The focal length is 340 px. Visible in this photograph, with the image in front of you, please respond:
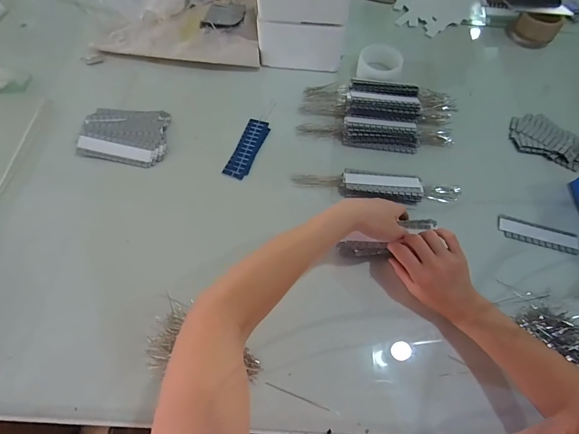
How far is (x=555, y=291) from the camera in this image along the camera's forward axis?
1.666 ft

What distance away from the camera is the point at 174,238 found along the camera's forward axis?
2.006ft

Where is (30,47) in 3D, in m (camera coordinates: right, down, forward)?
(-0.577, -0.380, 0.795)

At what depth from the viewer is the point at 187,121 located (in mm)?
668

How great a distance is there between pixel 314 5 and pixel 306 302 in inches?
20.61

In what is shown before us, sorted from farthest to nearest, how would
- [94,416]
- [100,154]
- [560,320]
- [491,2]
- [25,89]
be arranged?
[491,2] > [25,89] > [100,154] > [560,320] > [94,416]

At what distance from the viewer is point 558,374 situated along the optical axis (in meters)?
0.371

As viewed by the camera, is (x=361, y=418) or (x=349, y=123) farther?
(x=349, y=123)

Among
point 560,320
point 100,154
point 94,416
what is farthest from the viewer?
point 100,154

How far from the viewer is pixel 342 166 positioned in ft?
2.061

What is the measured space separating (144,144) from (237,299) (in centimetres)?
41.5

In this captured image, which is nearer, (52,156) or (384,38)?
(52,156)

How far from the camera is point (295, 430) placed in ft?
1.399

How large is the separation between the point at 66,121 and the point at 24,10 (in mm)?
376

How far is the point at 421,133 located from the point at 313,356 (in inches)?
17.05

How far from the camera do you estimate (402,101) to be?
2.057 ft

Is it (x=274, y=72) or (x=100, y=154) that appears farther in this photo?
(x=274, y=72)

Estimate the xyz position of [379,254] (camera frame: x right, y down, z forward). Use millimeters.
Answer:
(137, 57, 515)

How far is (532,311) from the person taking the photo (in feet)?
1.624

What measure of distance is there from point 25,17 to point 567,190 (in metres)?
1.188

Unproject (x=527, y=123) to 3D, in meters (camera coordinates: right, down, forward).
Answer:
(0.469, -0.185, 0.654)

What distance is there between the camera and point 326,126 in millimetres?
654

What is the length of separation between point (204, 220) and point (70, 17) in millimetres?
643
